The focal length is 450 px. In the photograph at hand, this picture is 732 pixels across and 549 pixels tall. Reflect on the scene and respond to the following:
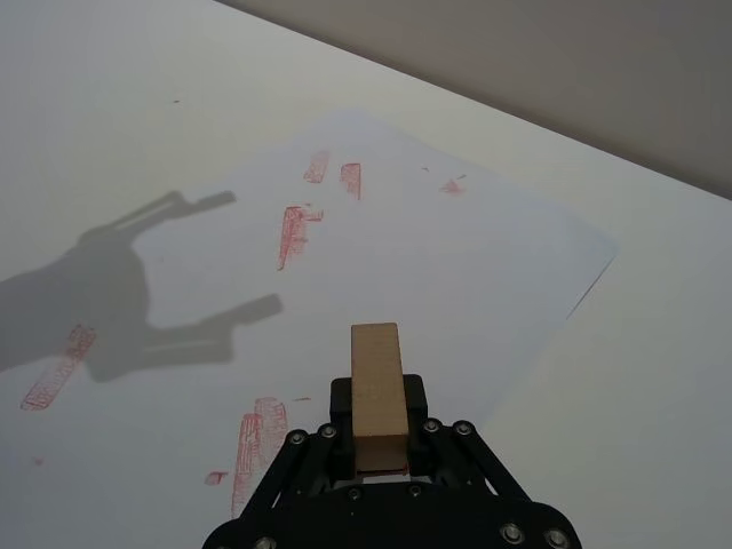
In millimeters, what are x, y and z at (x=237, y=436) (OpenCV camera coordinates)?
(-51, 65, 180)

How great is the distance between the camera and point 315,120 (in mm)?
317

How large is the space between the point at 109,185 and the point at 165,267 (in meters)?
0.08

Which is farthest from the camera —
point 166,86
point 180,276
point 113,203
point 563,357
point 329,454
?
point 166,86

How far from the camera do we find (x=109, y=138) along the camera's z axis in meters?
0.31

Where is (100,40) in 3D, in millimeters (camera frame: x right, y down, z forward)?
(-232, -205, 390)

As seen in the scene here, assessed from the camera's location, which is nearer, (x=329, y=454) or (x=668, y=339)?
(x=329, y=454)

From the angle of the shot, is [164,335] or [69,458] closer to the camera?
[69,458]

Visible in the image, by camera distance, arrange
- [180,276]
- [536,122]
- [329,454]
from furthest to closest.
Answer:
[536,122], [180,276], [329,454]

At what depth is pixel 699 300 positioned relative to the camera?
218 mm

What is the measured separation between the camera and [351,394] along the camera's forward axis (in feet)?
0.54

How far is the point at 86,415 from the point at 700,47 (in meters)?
0.34

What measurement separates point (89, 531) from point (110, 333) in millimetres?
85

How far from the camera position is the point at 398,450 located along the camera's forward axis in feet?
0.50

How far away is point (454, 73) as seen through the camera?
339 mm

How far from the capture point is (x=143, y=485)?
168 millimetres

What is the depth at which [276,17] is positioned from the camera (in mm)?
421

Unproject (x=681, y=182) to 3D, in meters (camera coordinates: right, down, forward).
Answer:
(0.192, -0.056, 0.272)

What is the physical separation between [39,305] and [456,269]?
20.9 cm

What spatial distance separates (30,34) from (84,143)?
18.6 cm

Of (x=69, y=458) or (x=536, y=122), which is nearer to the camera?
(x=69, y=458)

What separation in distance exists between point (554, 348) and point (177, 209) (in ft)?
0.71

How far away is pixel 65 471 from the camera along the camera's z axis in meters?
0.17
